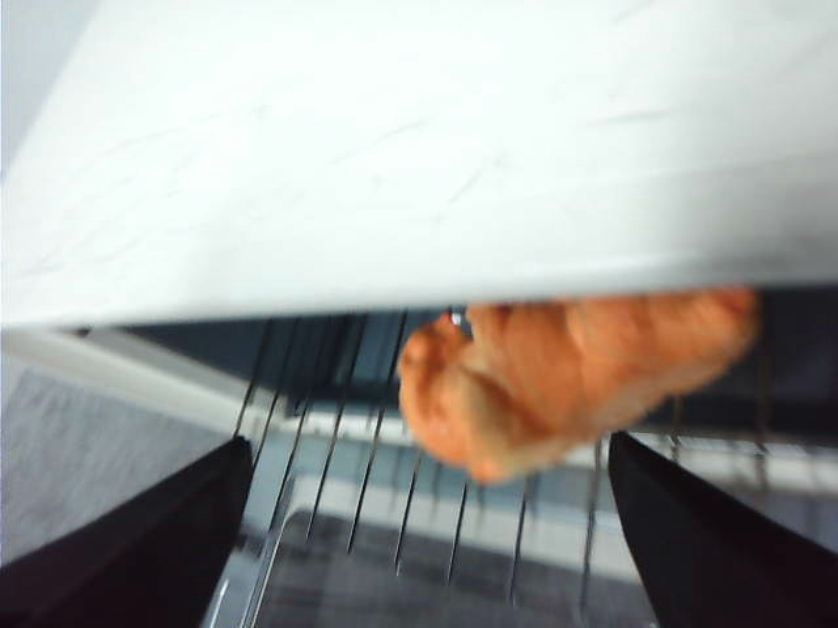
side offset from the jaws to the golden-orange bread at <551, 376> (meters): 0.03 right
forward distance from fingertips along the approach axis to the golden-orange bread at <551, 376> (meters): 0.04
